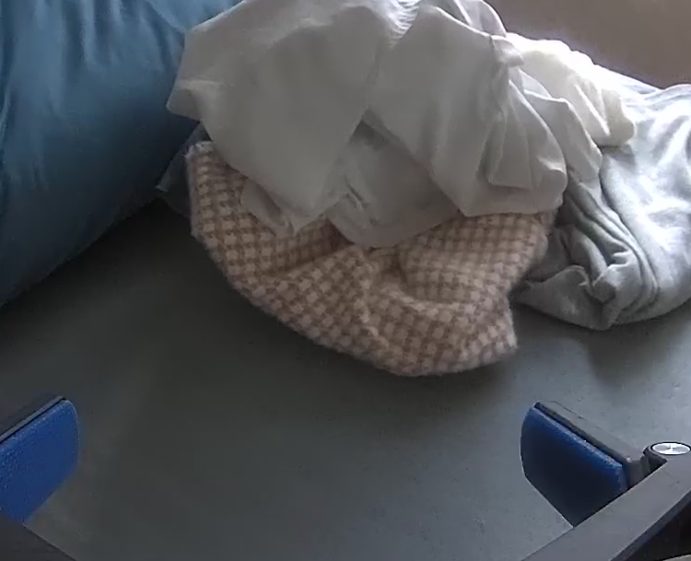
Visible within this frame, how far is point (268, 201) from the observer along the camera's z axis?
1.634 ft

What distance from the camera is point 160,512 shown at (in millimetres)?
433

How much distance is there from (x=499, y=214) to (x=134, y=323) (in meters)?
0.31

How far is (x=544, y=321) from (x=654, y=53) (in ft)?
3.62

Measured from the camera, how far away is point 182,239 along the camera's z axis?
0.63 metres

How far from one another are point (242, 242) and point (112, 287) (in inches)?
6.14

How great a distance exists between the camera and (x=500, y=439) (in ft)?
1.57

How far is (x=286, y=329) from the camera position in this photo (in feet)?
1.80

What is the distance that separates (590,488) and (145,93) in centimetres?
50.1

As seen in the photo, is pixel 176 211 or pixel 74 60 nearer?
pixel 74 60

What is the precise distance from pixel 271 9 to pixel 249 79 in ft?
0.20

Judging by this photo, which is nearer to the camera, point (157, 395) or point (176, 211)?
point (157, 395)

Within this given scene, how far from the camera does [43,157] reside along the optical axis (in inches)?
18.81

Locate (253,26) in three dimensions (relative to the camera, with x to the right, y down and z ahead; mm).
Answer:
(-66, -186, 475)

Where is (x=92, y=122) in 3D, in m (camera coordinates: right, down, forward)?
(-0.197, -0.122, 0.501)

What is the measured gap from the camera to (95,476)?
1.473ft

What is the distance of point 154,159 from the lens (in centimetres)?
55.3

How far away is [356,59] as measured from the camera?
456 millimetres

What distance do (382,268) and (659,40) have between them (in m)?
1.18

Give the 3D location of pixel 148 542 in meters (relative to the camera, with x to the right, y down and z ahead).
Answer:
(-0.127, 0.174, 0.416)
